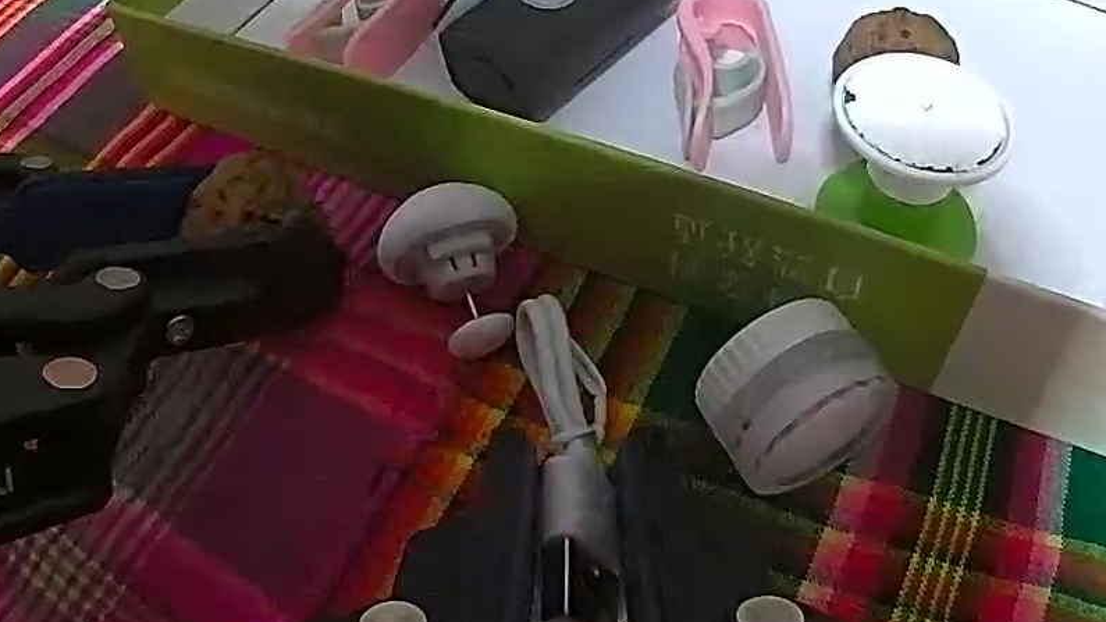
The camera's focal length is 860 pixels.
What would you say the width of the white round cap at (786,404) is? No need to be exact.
0.03 metres

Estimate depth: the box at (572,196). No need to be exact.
0.15 metres

